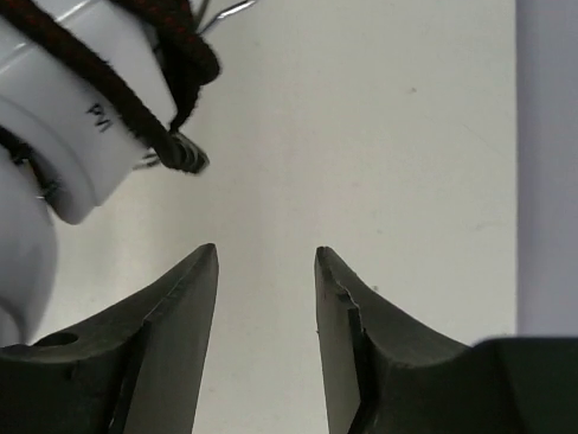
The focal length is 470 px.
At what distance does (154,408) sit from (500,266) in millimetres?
504

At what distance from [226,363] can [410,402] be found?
0.34 meters

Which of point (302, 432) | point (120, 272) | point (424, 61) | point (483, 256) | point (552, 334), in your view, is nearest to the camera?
point (120, 272)

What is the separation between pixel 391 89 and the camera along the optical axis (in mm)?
452

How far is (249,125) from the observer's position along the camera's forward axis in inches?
15.11

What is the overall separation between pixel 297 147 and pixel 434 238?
0.18m

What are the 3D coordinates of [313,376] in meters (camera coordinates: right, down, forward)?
(0.021, 0.138, 0.406)

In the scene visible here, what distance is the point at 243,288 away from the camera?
37.8 cm

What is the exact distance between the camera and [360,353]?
0.07 meters

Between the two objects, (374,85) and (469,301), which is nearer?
(374,85)

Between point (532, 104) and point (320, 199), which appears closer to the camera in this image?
point (320, 199)

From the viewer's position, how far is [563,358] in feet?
0.11

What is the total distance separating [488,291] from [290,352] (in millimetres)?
244

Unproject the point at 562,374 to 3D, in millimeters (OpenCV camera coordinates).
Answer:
(19, 11, 32)

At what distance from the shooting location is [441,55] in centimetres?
48.2

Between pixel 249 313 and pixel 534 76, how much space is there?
44.5cm

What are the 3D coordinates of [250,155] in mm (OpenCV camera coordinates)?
(-32, -51, 384)

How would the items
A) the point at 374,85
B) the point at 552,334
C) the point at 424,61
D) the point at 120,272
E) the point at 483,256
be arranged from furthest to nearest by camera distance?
the point at 552,334 → the point at 483,256 → the point at 424,61 → the point at 374,85 → the point at 120,272

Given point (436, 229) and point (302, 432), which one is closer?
point (302, 432)

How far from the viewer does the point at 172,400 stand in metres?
0.10

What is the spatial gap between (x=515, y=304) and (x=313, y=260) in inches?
10.60

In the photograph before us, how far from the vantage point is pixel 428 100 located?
47.3 centimetres

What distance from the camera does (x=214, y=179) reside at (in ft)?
1.21
